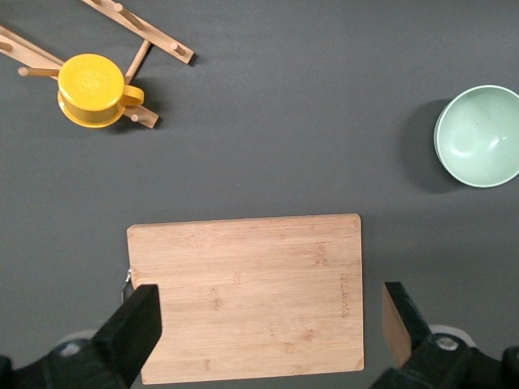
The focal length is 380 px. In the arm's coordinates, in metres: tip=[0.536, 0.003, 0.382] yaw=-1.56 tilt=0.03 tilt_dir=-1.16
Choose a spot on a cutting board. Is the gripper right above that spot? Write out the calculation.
Cutting board: at (248, 295)
Going straight down, the gripper lands at: (282, 186)
Gap right in the image: about -0.054 m
Gap up in the image: about -0.158 m
Image right, in the arm's axes = (cos(yaw), sin(yaw)) = (cos(-1.56), sin(-1.56)) = (0.011, -1.000)
Image up, in the arm's axes = (-sin(yaw), cos(yaw)) = (1.000, 0.011)
Move = gap right * image right + gap up * image up = -0.054 * (0.011, -1.000) + (-0.158) * (1.000, 0.011) = (-0.159, 0.052) m
Goal = tip + move = (0.536, 0.003) + (-0.159, 0.052) = (0.377, 0.055) m
Length of the move = sqrt((-0.159)^2 + 0.052^2) = 0.167 m
Lined up (within 0.02 m)? 0.167 >= 0.02, so no
